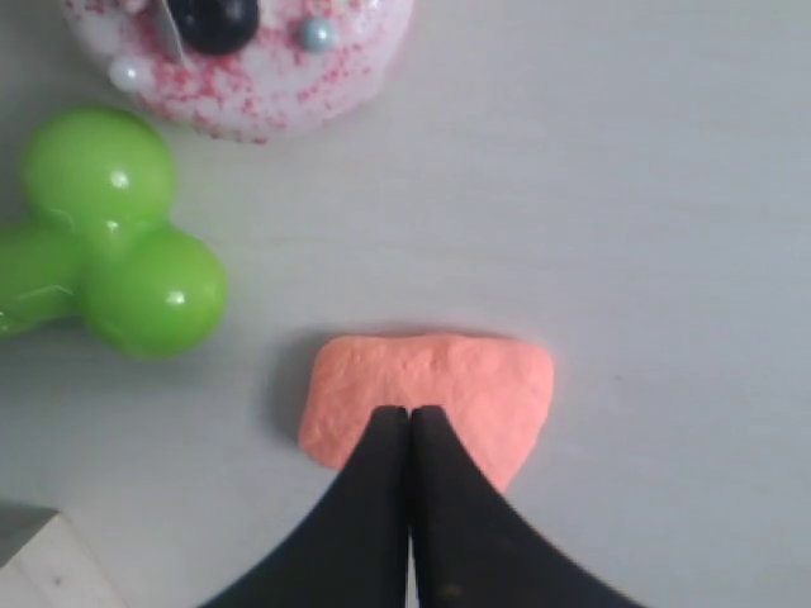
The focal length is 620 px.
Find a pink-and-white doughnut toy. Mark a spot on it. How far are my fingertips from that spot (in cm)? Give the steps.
Where the fingertips would meet: at (411, 455), depth ≈ 12.0 cm
Pink-and-white doughnut toy: at (242, 57), depth ≈ 10.9 cm
Forward = object depth - fingertip depth = 10.9 - 12.0 = -1.1 cm
Right of the fingertips ≈ -2.9 cm
Down from the fingertips ≈ -7.2 cm
Straight-line distance = √(forward² + right² + down²) = √((-1.1)² + (-2.9)² + (-7.2)²) = 7.8 cm
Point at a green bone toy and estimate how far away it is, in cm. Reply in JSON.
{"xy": [108, 242], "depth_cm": 13.3}
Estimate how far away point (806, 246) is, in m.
0.146
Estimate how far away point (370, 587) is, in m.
0.063
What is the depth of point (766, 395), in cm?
15.4
